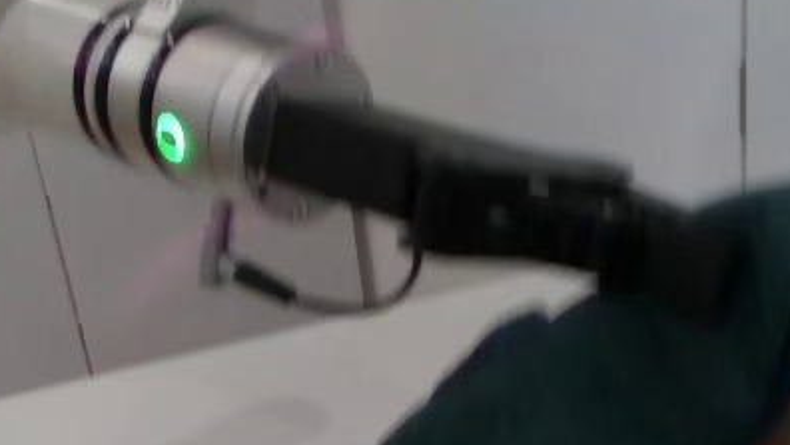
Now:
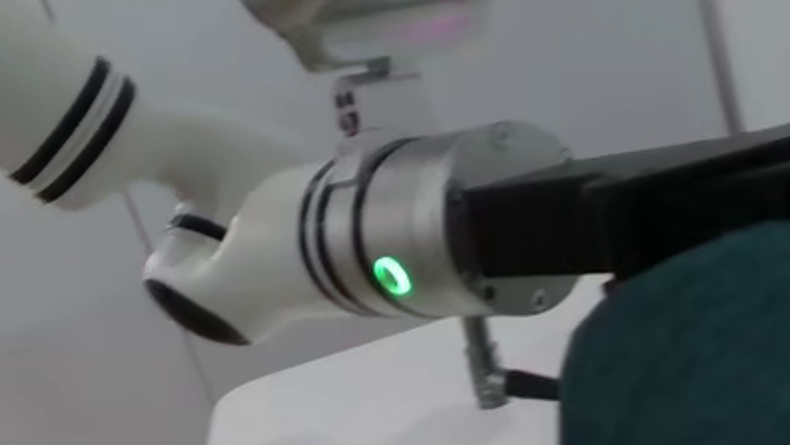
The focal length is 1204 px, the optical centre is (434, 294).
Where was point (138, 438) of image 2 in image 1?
out of view
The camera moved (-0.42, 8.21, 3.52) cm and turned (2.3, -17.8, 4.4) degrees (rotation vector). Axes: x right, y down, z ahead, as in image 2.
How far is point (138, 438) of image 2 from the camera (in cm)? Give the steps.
Match in image 1: out of view, so can't triangulate
Estimated depth ≈ 149.2 cm
